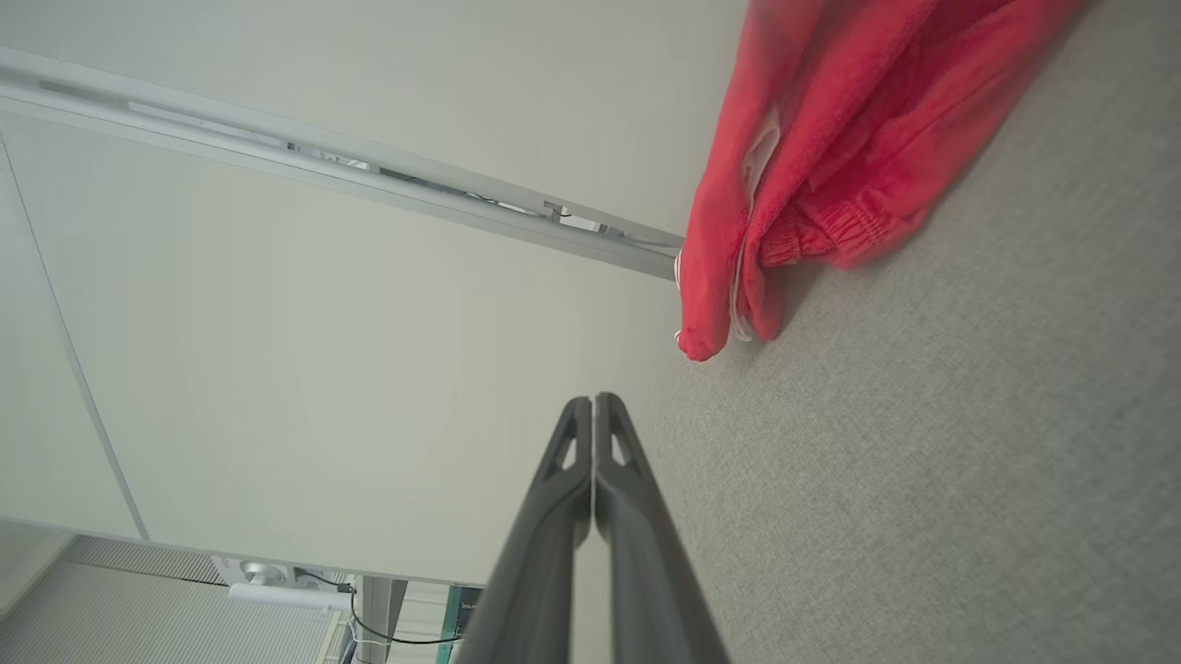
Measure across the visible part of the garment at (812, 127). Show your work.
True size ≈ 9.3 cm
Endpoints: (733, 73), (931, 209)
Size in pixels = sqrt((931 - 733)^2 + (209 - 73)^2) = 240 px
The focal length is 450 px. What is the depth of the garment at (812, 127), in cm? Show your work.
Distance = focal length * true size / size in pixels = 450 * 9.3 / 240 = 17.4 cm
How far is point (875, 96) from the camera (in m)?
0.165
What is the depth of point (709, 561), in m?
0.268
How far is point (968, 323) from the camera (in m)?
0.147
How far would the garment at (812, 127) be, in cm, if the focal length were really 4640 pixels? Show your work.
Distance = focal length * true size / size in pixels = 4640 * 9.3 / 240 = 179.8 cm
